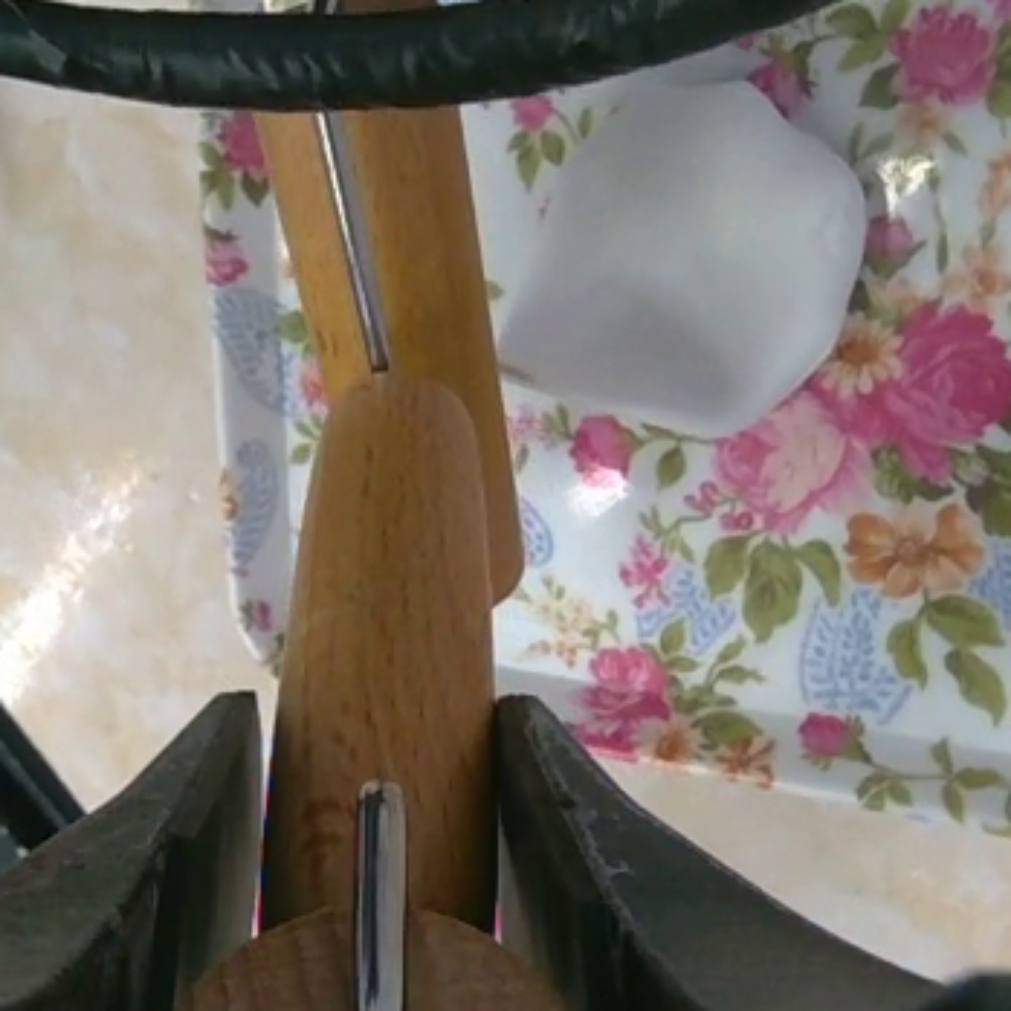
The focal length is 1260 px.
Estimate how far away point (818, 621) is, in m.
0.259
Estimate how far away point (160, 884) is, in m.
0.087
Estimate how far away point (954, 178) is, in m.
0.224
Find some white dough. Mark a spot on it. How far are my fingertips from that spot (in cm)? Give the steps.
Where the fingertips would meet: pixel (381, 718), depth ≈ 14.9 cm
White dough: pixel (682, 296), depth ≈ 23.2 cm
Ahead = object depth − fingertip depth = 23.2 − 14.9 = 8.3 cm
Right of the fingertips ≈ 5.3 cm
Down from the fingertips ≈ -6.6 cm
Distance = √(ahead² + right² + down²) = √(8.3² + 5.3² + (-6.6)²) = 11.9 cm
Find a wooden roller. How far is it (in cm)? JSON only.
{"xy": [401, 143], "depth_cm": 16.8}
